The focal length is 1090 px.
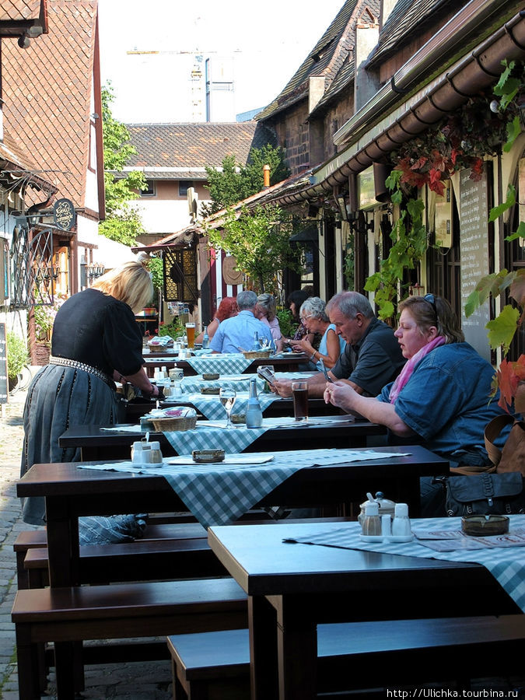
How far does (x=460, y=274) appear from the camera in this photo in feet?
28.5

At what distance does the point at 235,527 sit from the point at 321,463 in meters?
1.04

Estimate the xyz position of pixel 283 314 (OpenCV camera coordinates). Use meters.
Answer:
(0.35, -0.59, 18.34)

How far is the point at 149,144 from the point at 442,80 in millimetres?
45387

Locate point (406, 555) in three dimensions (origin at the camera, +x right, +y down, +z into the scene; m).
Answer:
(0.35, 0.50, 2.67)

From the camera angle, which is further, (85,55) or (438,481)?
(85,55)

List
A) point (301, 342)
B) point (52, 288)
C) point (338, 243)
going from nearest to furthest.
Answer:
1. point (301, 342)
2. point (338, 243)
3. point (52, 288)

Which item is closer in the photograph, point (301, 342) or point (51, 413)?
point (51, 413)

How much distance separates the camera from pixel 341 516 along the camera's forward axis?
5113mm

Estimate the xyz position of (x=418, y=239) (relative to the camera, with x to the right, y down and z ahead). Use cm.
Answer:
(139, -99, 974)

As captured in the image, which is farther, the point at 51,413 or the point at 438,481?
the point at 51,413

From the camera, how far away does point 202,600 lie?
370 centimetres

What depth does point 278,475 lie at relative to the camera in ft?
13.0

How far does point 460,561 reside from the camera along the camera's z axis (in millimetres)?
2600

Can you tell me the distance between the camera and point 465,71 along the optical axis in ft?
19.6

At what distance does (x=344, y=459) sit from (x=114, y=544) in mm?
1113

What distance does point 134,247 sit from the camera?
34.2 m

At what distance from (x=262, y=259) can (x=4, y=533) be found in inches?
515

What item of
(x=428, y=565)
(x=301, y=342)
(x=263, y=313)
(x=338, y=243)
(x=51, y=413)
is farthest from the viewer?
(x=338, y=243)

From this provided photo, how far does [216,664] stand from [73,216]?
17101 mm

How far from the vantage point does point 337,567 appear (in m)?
2.57

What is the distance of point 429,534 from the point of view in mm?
2885

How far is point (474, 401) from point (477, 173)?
3.08m
